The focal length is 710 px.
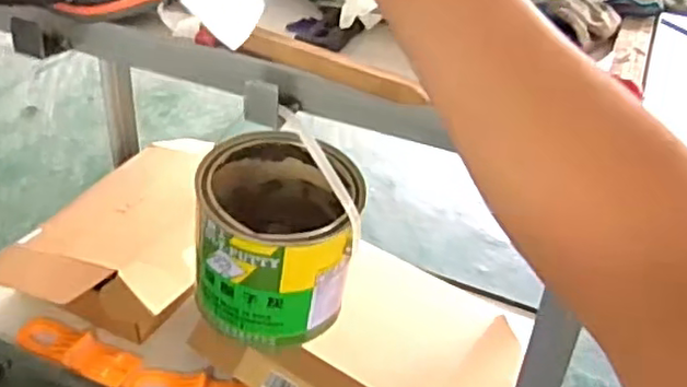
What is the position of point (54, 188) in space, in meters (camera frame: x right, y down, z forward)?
(-0.651, -0.011, 1.600)

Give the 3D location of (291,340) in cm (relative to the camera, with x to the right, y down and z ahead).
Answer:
(-5.2, 14.7, 71.2)

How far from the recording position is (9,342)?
43.10 inches

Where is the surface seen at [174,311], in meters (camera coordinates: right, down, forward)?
(-0.247, 0.172, 1.037)

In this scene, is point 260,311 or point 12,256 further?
point 12,256

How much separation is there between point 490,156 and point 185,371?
80.8 cm

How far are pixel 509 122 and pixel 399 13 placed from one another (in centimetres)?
9.1

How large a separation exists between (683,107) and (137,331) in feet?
4.460

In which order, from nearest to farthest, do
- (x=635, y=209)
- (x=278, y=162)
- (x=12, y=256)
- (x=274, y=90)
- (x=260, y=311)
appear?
(x=635, y=209), (x=274, y=90), (x=260, y=311), (x=278, y=162), (x=12, y=256)

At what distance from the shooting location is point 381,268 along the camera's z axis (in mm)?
1159

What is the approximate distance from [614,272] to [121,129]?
117.7 cm

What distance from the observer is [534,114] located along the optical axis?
0.376 metres

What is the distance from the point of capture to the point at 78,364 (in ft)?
3.440

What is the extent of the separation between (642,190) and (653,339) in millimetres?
70

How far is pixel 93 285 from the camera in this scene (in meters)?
1.004

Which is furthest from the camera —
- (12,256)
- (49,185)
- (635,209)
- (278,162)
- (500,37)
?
(49,185)

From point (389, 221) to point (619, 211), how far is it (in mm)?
1214

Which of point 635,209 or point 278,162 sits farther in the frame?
point 278,162

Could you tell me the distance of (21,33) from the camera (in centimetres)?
69.1

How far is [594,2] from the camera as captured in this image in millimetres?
727

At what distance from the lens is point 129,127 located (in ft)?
4.510

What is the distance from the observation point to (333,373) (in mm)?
945
